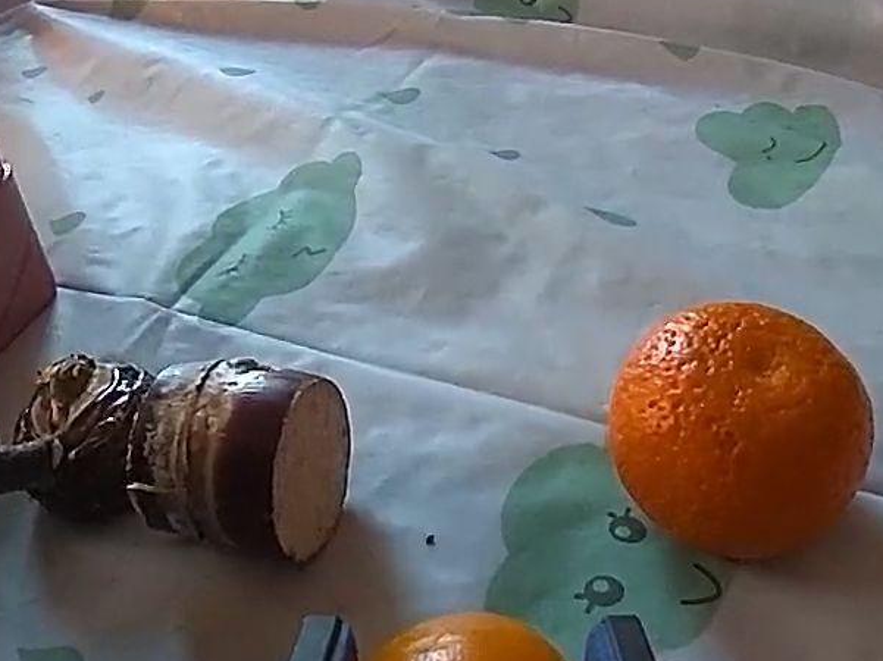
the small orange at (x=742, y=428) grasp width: 45 millimeters.
